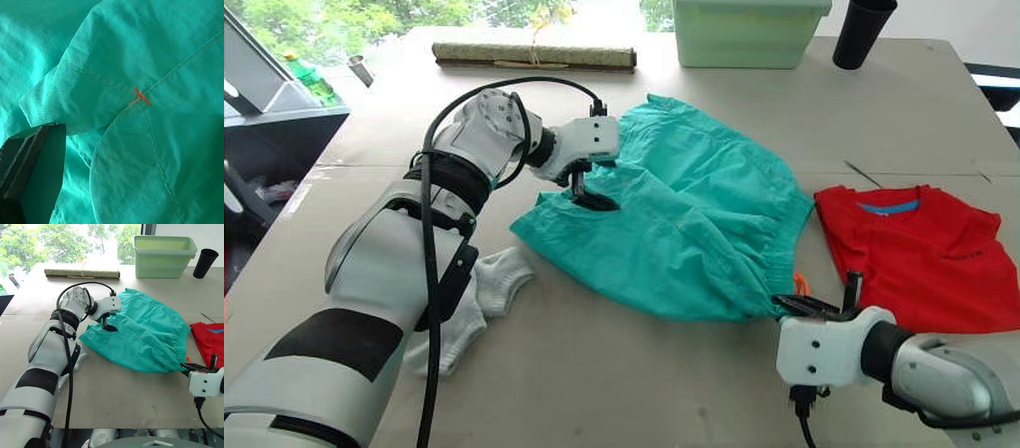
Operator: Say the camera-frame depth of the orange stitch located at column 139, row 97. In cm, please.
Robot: 10.0 cm
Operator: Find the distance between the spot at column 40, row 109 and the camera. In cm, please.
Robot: 10.1 cm
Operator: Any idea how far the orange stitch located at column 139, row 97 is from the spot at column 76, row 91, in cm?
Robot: 2.6 cm
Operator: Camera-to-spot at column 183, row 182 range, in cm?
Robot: 9.6 cm
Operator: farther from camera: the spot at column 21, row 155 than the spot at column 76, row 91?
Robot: no
